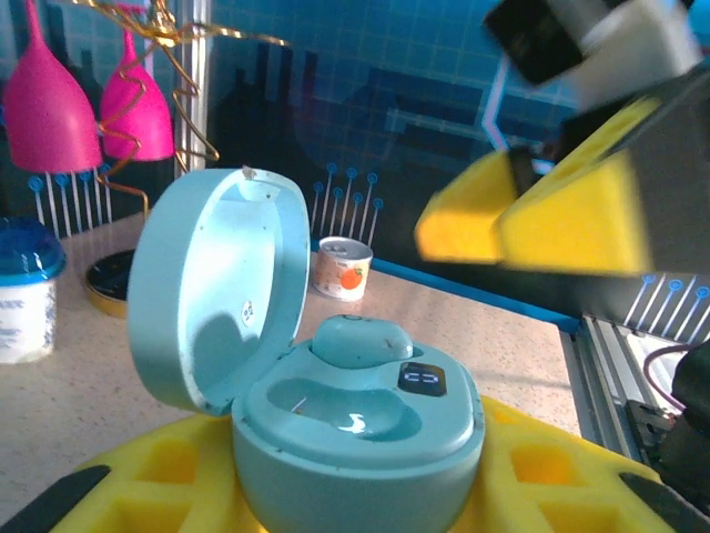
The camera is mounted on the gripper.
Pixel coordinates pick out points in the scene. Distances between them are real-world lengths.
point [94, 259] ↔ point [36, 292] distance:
23.6 centimetres
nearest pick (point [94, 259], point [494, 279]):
point [94, 259]
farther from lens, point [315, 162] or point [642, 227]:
point [315, 162]
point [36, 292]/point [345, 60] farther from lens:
point [345, 60]
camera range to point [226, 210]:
7.8 centimetres
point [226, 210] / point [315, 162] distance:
68.4 centimetres
